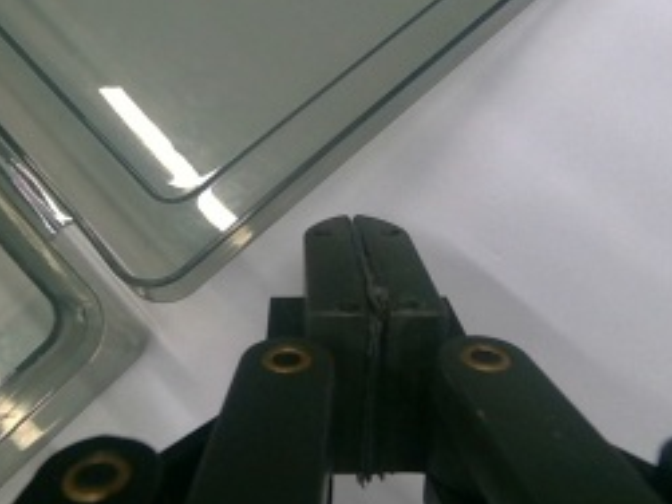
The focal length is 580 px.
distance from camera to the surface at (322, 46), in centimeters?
12.7 cm.
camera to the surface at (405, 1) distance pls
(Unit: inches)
5.1 in.
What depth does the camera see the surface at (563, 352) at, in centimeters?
11.7 cm.
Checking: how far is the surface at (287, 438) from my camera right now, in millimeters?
59 mm.
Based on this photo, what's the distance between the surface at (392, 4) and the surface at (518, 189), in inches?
2.0 in.
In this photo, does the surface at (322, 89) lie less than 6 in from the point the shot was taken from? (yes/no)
Yes.
